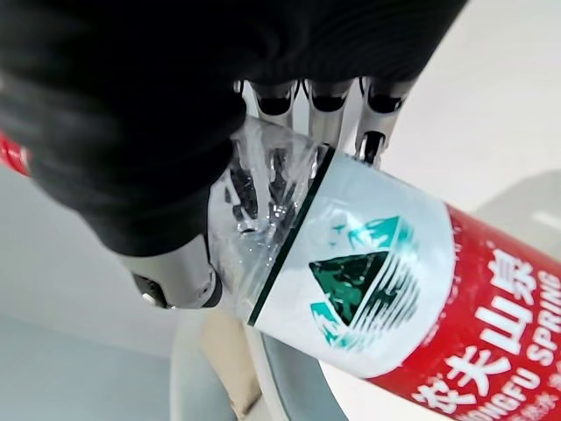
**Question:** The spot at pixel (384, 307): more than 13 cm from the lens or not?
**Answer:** No

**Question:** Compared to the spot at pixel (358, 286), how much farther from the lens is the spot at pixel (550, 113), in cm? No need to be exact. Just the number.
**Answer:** 12

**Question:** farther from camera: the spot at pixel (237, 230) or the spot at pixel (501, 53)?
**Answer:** spot at pixel (501, 53)

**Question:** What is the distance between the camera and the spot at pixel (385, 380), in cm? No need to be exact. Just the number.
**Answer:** 9

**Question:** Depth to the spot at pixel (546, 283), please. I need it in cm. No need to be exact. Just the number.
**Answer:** 9

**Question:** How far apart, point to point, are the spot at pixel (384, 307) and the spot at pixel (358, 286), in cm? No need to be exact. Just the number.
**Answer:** 1

